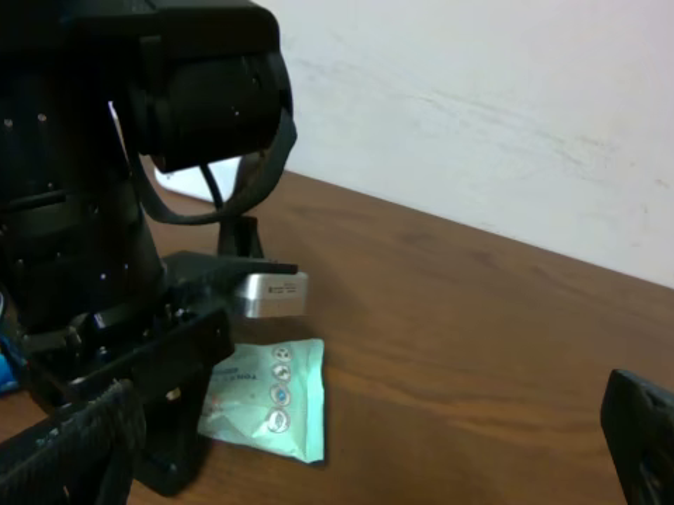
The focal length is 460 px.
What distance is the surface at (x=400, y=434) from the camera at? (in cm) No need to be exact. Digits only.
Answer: 30
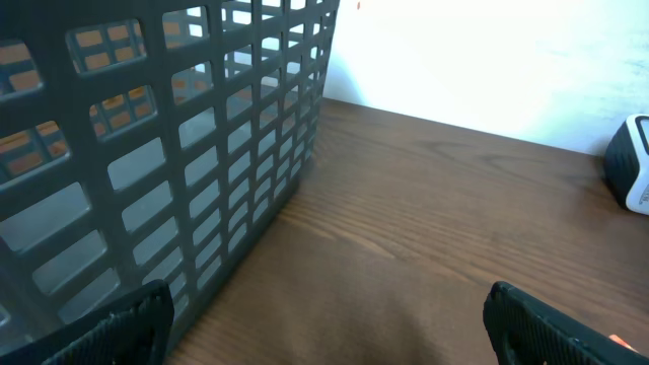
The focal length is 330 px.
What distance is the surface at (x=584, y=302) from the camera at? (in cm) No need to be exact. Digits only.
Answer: 29
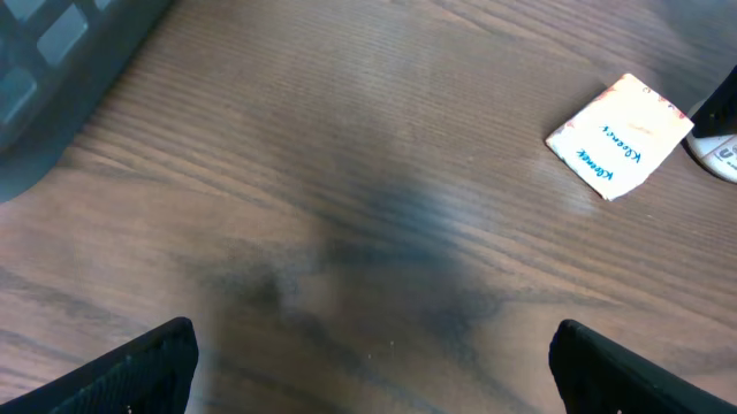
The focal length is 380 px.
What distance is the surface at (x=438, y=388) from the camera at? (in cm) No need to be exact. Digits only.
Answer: 17
